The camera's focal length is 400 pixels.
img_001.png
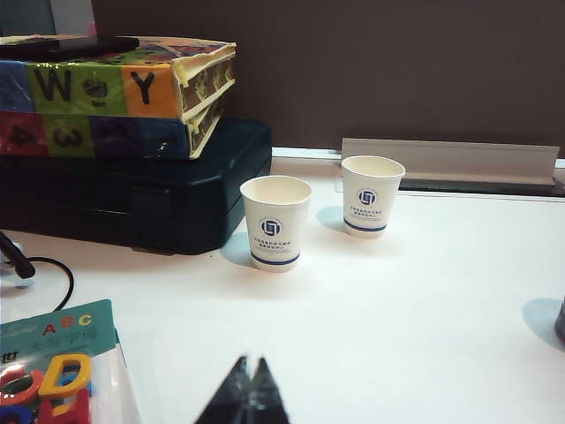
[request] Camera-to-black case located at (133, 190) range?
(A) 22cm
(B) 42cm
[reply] B
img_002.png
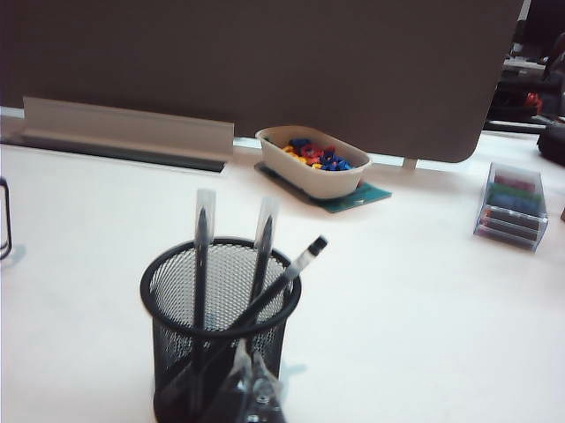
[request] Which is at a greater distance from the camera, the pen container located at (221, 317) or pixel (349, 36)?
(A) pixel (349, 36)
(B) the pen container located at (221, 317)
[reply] A
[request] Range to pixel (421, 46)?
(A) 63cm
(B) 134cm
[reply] A
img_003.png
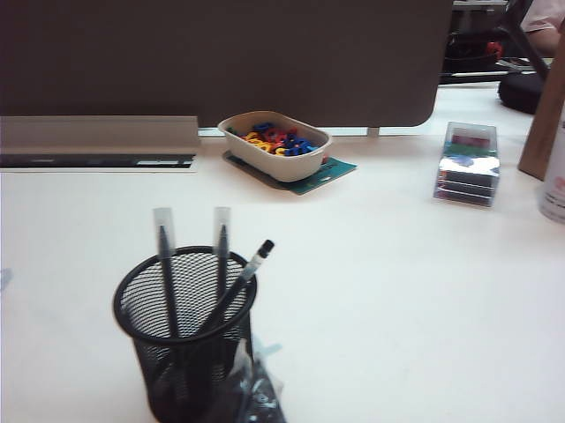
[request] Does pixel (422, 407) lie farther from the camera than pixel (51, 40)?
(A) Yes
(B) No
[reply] B
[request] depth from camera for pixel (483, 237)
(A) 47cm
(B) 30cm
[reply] A
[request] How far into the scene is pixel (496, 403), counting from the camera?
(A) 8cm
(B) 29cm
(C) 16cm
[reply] B
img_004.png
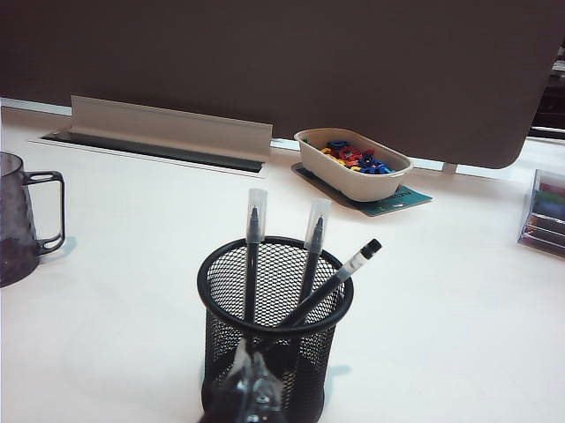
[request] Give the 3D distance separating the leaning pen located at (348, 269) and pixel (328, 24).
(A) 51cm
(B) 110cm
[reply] A
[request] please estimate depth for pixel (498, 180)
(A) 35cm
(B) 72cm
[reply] B
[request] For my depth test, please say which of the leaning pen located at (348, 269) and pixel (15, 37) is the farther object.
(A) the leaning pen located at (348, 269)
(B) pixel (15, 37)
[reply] B
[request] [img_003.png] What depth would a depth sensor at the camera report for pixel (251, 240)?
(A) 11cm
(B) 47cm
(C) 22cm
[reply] B
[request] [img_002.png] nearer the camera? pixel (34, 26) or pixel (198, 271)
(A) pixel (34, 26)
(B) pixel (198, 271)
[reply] B
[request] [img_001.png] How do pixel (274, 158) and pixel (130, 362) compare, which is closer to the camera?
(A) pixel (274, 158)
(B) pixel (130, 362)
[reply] B
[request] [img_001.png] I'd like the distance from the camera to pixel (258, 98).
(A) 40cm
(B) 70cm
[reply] B
